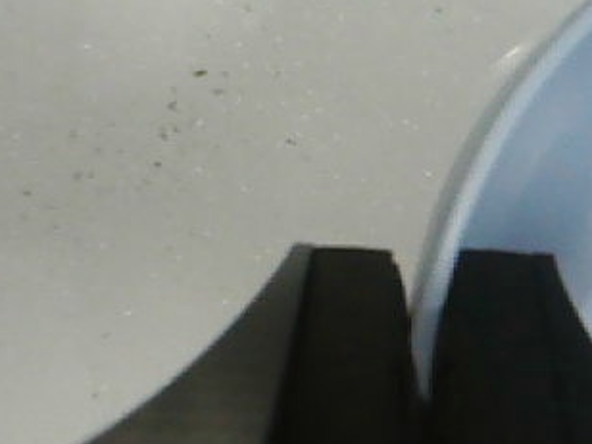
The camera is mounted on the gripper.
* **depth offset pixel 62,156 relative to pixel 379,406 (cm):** 12.3
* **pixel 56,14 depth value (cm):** 20.9
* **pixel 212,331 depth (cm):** 21.4
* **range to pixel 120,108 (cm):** 21.0
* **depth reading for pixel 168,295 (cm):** 21.4
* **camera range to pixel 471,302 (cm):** 10.7
